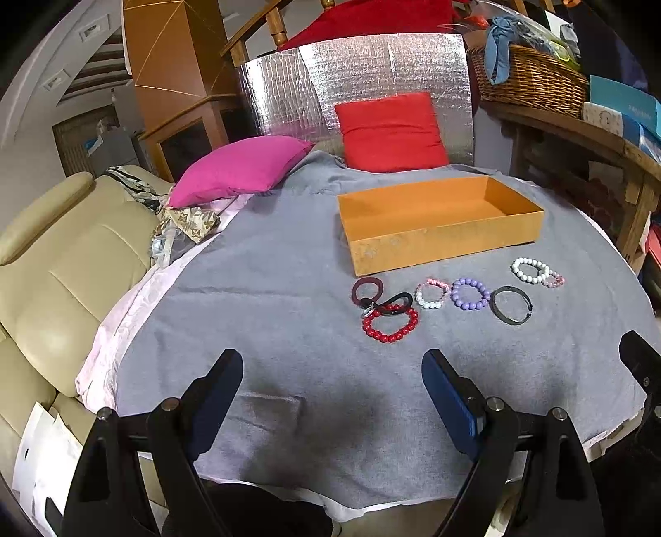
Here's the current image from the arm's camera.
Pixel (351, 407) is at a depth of 9.3 in.
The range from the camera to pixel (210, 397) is 3.0 in.
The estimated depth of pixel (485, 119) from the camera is 32.3 in.
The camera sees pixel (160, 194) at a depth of 32.0 in.
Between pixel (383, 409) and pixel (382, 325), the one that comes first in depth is pixel (383, 409).
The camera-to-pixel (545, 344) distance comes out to 8.6 in.
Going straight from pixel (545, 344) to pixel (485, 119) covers 44.2 in.
